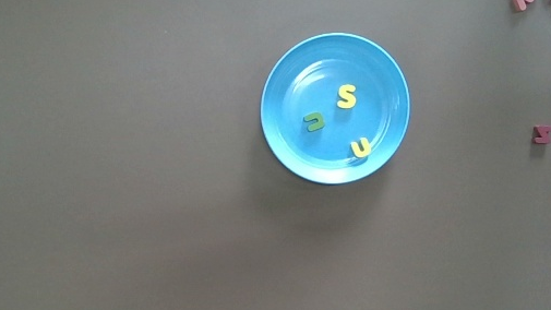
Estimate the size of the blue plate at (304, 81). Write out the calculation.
Actual size: about 19.7 cm
Edge pixels: (280, 163), (388, 55)
Size in the image = sqrt((388 - 280)^2 + (163 - 55)^2) = 153 px
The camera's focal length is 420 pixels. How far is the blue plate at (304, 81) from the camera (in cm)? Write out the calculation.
Distance from the camera = focal length * actual size / size in the image = 420 * 19.7 / 153 = 54.1 cm
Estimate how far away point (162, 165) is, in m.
0.59
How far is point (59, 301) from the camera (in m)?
0.62
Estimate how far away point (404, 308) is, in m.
0.62
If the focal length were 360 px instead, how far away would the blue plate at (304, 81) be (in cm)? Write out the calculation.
Distance from the camera = focal length * actual size / size in the image = 360 * 19.7 / 153 = 46.4 cm
